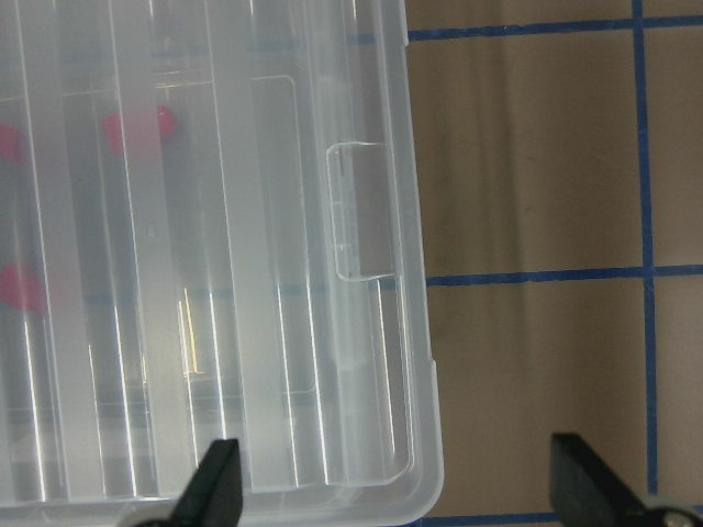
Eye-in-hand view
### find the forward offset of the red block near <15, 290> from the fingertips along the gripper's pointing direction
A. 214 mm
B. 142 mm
A. 214 mm

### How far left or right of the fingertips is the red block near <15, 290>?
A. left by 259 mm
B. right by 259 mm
A. left by 259 mm

